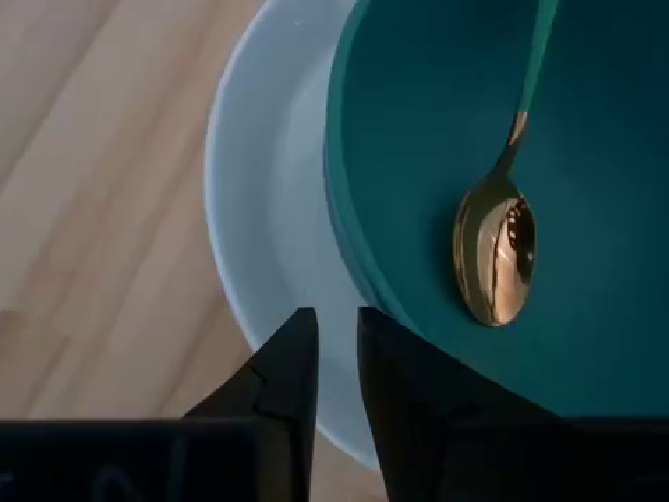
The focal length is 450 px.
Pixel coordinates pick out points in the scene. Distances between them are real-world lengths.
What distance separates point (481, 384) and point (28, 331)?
0.512ft

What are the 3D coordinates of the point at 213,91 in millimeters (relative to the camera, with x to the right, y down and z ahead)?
(-50, -66, 183)

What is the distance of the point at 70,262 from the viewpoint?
0.523 ft

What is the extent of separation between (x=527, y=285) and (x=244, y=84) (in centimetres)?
12.5

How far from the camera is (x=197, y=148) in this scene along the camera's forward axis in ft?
0.584

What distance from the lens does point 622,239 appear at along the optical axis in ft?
0.578

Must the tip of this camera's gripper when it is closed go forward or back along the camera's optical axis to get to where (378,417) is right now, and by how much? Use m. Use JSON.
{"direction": "back", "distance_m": 0.021}

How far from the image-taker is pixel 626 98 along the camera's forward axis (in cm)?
16.9

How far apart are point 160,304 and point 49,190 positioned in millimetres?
60

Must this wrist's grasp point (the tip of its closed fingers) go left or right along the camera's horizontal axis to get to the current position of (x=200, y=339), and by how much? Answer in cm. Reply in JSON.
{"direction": "left", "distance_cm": 5.2}

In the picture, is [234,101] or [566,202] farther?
[566,202]

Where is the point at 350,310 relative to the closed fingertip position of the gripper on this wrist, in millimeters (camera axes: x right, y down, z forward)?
(5, 3, 69)

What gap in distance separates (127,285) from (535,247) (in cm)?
14.9

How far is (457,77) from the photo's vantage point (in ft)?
0.539

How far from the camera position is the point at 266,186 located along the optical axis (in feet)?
0.566

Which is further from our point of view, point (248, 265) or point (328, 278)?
point (328, 278)

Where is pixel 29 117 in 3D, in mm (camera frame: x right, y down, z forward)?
(-117, -51, 164)

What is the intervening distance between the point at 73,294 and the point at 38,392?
36mm

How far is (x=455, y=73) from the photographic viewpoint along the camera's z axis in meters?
0.163

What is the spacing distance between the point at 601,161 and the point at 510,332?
7.6 centimetres

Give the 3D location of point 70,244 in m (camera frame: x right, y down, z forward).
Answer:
(-0.099, -0.002, 0.160)

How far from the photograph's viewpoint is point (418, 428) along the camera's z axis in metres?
0.069

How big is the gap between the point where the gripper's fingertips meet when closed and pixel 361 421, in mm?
65

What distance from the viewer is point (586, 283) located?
0.173 metres

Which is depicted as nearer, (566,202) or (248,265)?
(248,265)
